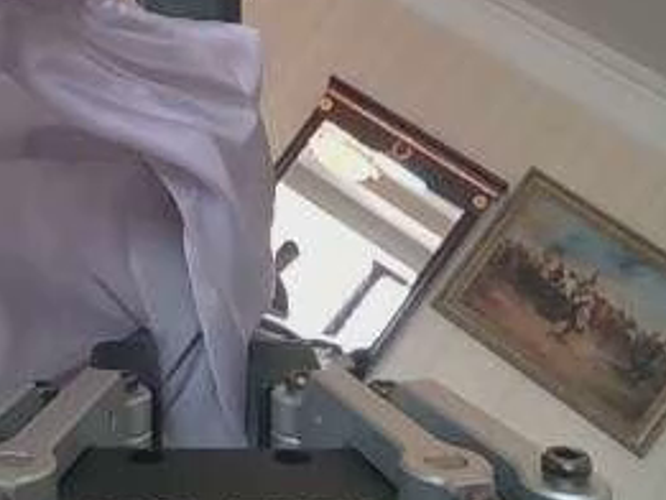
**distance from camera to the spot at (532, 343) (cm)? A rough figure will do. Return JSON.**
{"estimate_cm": 364}

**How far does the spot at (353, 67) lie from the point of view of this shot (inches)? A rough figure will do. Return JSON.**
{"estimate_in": 153}

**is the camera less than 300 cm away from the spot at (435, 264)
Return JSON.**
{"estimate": false}

